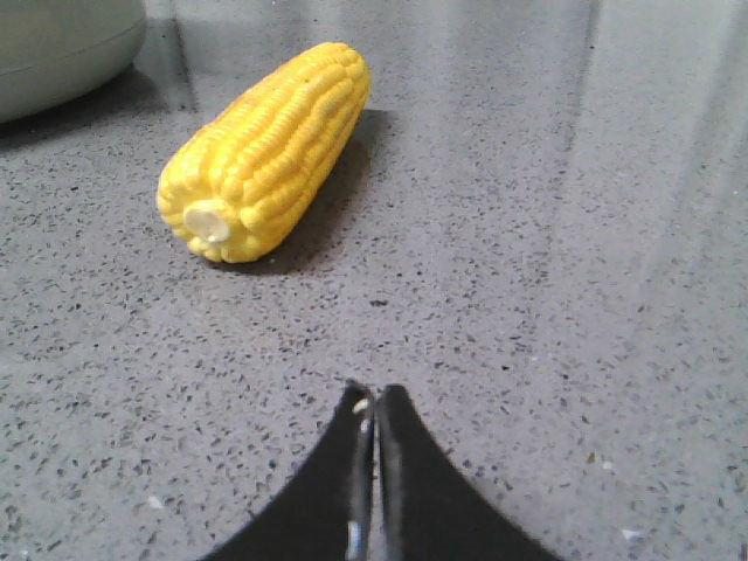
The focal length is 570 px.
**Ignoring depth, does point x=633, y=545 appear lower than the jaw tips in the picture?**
yes

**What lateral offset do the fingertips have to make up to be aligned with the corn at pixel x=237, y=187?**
left 4.7 centimetres

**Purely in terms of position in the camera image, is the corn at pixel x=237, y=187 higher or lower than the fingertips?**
higher

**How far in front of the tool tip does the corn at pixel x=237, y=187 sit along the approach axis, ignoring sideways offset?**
roughly 9.2 centimetres

